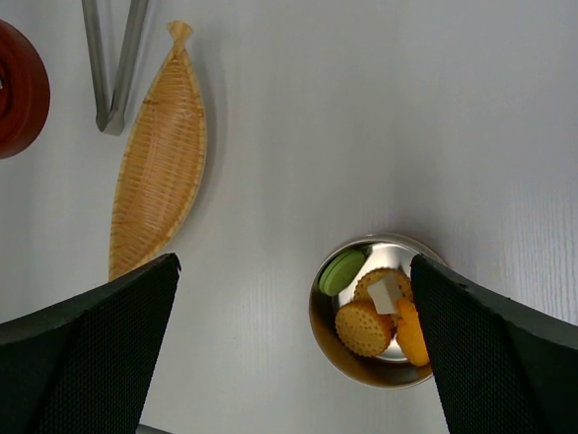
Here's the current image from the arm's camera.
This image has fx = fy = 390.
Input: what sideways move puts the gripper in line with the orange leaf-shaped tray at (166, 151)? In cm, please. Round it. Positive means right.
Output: -14
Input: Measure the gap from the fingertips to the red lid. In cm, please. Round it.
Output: 28
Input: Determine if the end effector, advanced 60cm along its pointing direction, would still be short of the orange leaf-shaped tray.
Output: No.
